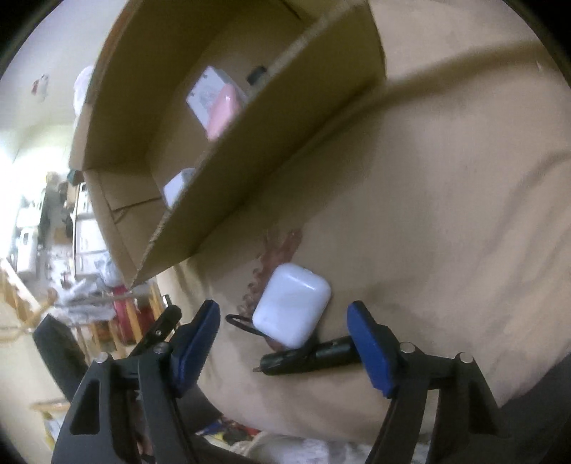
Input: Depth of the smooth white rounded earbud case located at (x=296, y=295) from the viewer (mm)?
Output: 134mm
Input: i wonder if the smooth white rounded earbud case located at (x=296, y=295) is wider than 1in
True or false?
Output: true
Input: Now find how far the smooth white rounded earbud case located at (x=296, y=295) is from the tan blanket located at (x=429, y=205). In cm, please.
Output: 9.3cm
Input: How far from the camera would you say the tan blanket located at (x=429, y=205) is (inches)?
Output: 3.6in
